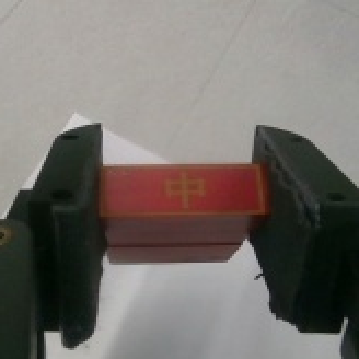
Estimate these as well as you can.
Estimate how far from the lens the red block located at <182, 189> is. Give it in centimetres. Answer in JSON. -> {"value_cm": 8.4}
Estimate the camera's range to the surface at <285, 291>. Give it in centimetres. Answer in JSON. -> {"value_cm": 8.8}
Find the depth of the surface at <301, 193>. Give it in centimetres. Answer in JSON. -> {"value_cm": 8.4}
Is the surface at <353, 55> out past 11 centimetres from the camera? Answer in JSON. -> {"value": true}
